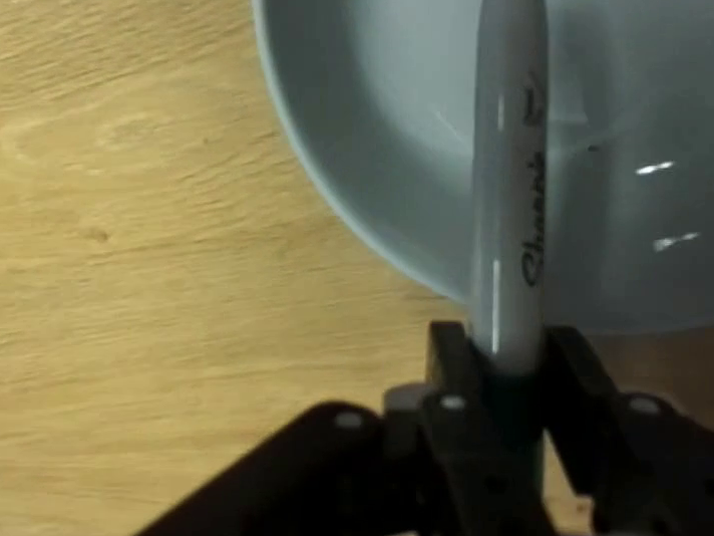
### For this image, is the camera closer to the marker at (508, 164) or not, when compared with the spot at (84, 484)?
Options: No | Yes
Yes

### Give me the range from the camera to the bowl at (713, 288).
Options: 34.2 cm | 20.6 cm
20.6 cm

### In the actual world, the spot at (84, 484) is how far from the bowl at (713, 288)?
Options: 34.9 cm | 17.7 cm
34.9 cm

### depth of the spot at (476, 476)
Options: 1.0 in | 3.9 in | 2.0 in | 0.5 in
3.9 in

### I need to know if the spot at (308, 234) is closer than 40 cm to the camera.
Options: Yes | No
Yes

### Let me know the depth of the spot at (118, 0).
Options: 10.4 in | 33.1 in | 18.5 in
10.4 in

